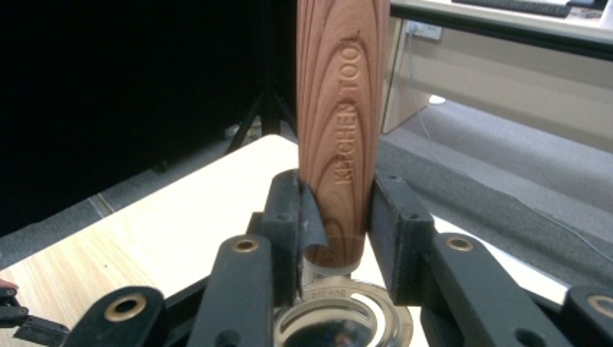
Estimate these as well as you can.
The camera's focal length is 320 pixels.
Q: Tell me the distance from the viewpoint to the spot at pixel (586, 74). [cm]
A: ~117 cm
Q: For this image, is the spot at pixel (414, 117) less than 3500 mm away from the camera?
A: yep
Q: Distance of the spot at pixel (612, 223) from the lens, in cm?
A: ~140 cm
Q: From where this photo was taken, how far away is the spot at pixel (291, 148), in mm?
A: ~643 mm
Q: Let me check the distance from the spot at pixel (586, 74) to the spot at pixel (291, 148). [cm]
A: ~124 cm
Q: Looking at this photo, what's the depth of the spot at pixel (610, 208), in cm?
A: ~147 cm
